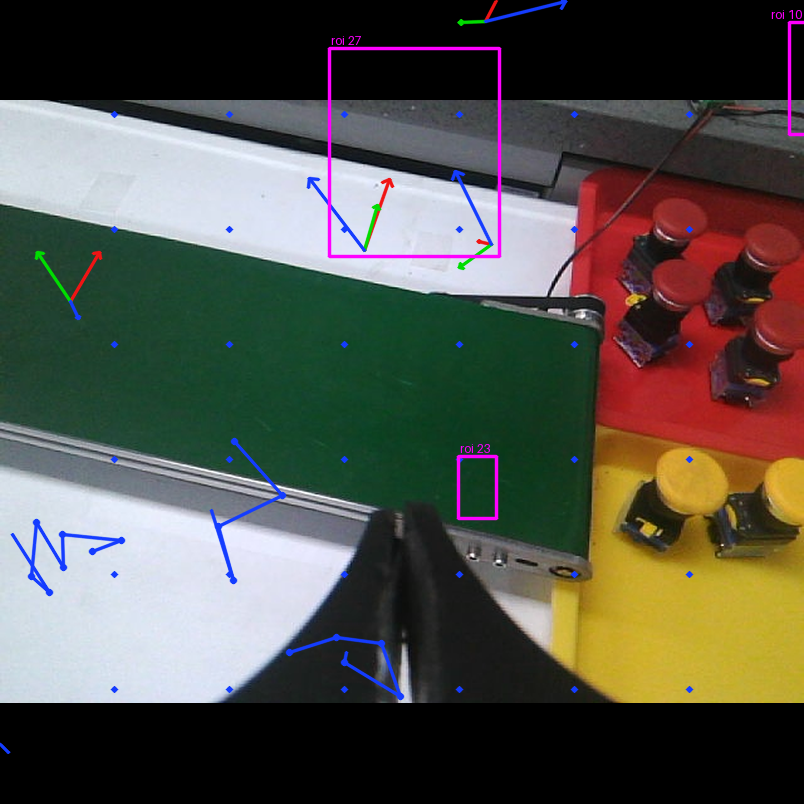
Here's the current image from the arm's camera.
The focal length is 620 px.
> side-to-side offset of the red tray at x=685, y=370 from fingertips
20.6 centimeters right
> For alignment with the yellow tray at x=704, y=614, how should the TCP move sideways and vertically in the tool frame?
17.5 centimeters right / 18.2 centimeters down
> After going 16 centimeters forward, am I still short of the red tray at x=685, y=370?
Yes
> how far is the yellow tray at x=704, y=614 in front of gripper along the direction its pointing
20.0 centimeters
